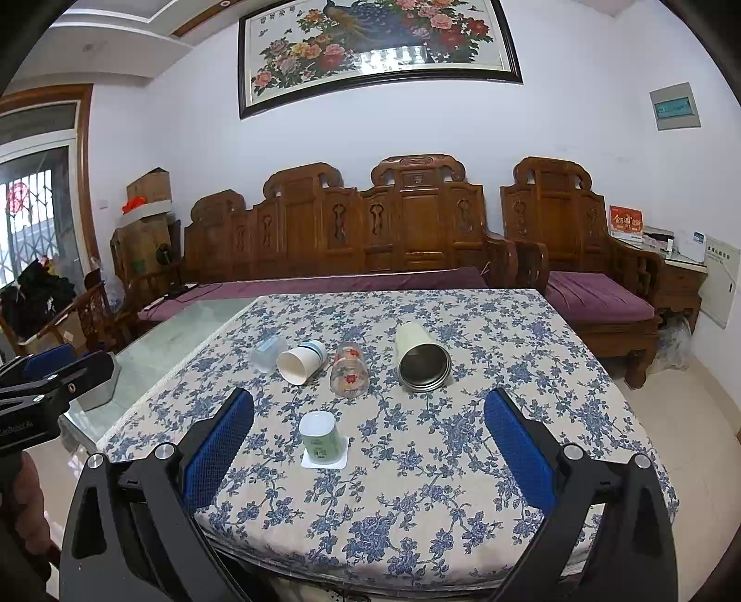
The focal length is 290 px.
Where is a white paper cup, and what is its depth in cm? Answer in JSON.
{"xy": [299, 362], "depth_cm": 50.4}
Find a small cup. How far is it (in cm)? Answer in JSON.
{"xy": [317, 427], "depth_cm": 33.9}
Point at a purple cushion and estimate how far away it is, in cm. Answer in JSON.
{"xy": [580, 295], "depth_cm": 94.9}
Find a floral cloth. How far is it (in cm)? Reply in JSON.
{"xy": [425, 506], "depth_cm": 27.3}
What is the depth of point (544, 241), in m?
1.347
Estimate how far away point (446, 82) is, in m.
1.212
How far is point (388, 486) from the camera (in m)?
0.307
